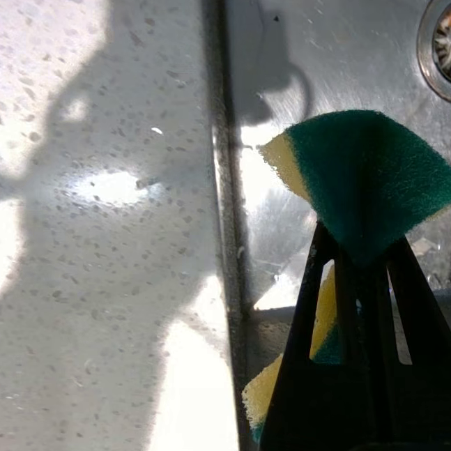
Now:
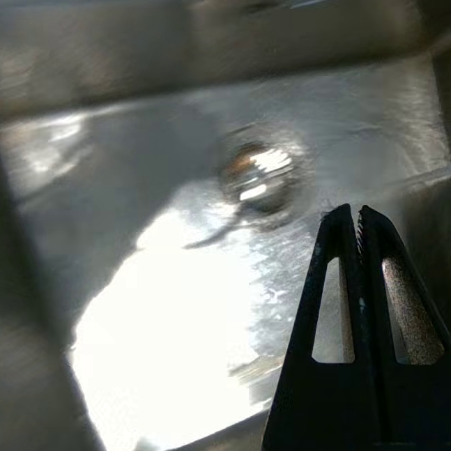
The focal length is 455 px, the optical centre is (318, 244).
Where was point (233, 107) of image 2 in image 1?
out of view
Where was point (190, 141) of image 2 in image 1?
out of view
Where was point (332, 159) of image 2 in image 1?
out of view
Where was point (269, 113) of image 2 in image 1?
out of view
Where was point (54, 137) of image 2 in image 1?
out of view
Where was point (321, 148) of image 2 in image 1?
out of view
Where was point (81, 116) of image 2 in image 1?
out of view
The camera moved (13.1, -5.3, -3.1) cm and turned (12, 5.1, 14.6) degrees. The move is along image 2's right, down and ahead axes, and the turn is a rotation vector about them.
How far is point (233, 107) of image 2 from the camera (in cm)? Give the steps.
Match in image 1: out of view, so can't triangulate
Depth by eye ~ 51.0 cm
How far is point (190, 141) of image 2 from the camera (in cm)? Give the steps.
Match in image 1: out of view, so can't triangulate
Depth by eye ~ 49.8 cm
